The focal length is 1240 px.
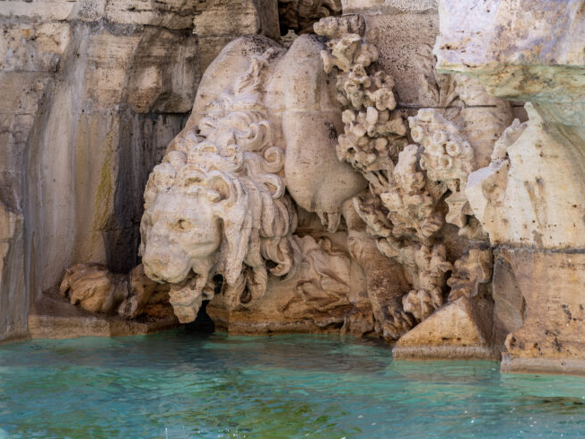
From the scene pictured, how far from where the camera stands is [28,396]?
582 cm

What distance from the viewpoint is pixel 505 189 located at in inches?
237

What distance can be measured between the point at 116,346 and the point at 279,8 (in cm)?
300

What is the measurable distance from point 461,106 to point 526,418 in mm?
2101

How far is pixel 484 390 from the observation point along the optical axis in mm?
5733

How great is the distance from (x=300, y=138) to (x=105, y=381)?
6.19 feet

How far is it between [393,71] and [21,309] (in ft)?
8.45

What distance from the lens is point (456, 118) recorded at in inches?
262

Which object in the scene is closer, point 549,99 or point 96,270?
point 549,99

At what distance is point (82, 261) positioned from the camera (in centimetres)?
785

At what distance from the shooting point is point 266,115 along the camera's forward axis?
7.30 metres

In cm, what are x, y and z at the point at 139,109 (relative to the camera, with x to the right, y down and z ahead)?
(-100, -71, 809)

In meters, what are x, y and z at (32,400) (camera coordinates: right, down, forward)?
(-1.20, 0.83, 5.73)

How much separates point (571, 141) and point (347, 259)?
7.73 feet

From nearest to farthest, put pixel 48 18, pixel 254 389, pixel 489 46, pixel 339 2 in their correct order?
1. pixel 489 46
2. pixel 254 389
3. pixel 48 18
4. pixel 339 2

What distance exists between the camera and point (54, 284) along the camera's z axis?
767 cm

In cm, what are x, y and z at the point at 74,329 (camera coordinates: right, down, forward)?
(-130, 66, 741)

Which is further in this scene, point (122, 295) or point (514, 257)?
point (122, 295)

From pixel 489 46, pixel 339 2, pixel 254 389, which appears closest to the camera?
pixel 489 46

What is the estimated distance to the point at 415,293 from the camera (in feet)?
22.3

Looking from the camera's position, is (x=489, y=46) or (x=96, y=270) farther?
(x=96, y=270)

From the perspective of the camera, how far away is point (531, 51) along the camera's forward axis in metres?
4.67

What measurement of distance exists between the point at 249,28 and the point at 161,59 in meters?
0.63
